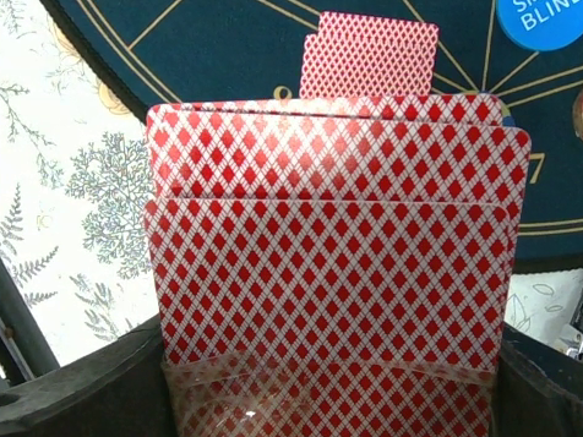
### Please report the distance between the lens and the surface at (146, 55).
11.7 inches.

### How far is the surface at (71, 140) from me, looking through this camera?
12.4 inches.

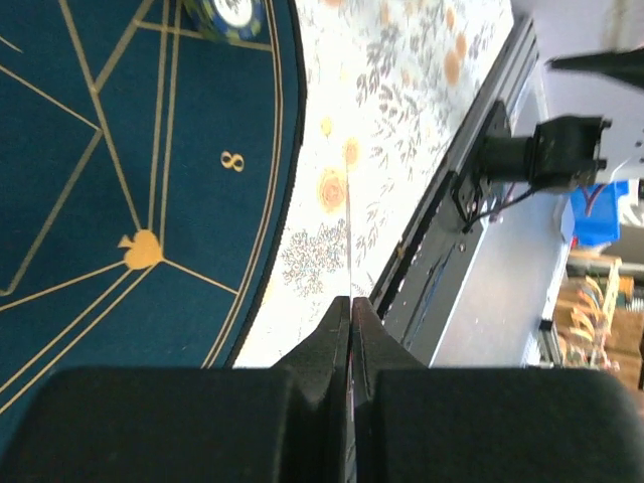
### Please report the distance between the lens and the surface at (595, 289).
137.3 inches.

### How far is the surface at (294, 76) from me, looking through this camera?
12.6 inches.

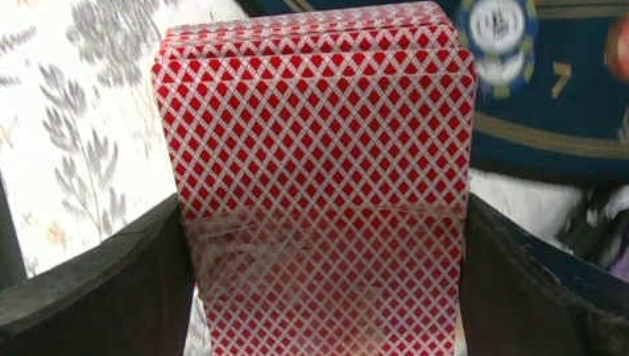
### Please report the distance between the lens and the surface at (73, 21).
11.5 inches.

### How far is the surface at (547, 299) from me, looking through this camera?
3.2 inches.

